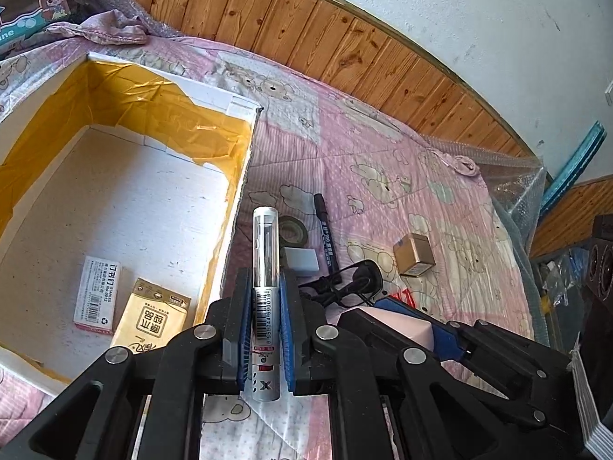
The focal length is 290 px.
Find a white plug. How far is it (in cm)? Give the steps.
Position in the image: (302, 261)
Endpoints: (302, 248), (302, 276)
Apparent size = 276 − 248 = 28 px
Actual size ≈ 3.4 cm
Depth = focal length × actual size ÷ apparent size = 290 × 3.4 ÷ 28 = 35.2 cm
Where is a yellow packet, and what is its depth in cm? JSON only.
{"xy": [152, 317], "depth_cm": 21.9}
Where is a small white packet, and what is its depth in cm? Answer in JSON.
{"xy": [97, 296], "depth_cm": 21.9}
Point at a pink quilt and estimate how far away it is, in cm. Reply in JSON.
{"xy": [358, 147], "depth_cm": 56.5}
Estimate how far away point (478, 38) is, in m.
0.479
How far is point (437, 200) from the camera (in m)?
0.578
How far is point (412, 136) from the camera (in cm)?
71.5
